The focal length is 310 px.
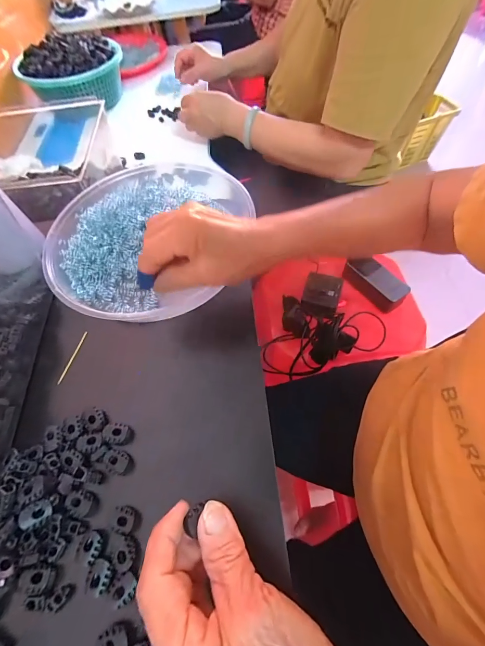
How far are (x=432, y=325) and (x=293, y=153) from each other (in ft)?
1.38

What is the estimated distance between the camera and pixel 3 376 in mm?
274

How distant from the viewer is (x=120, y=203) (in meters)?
0.38

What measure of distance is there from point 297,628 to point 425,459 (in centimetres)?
18.5

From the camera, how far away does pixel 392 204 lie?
0.29 m

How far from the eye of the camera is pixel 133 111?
0.87m

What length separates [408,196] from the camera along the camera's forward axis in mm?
286

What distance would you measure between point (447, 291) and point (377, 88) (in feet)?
1.24

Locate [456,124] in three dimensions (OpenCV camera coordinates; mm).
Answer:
(1350, -1257, 1934)

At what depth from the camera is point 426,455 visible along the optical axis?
27.0 centimetres

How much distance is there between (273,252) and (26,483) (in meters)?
0.27

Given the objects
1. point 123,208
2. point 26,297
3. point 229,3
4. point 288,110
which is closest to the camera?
point 26,297

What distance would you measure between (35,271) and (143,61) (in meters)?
0.84

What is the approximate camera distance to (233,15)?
1.05 meters

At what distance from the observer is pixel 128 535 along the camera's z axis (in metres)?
0.23

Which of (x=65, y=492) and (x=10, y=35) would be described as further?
(x=10, y=35)

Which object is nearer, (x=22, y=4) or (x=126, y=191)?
(x=126, y=191)

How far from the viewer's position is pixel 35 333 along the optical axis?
1.002 feet

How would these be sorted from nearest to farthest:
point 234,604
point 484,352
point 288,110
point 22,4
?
point 234,604
point 484,352
point 288,110
point 22,4

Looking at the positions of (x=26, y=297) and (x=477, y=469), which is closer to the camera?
(x=477, y=469)

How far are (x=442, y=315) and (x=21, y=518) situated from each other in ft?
2.26

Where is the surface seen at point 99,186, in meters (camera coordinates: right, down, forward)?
(-0.184, -0.176, 0.392)

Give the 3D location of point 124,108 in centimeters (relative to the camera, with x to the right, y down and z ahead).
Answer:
(-33.6, -60.8, 86.4)
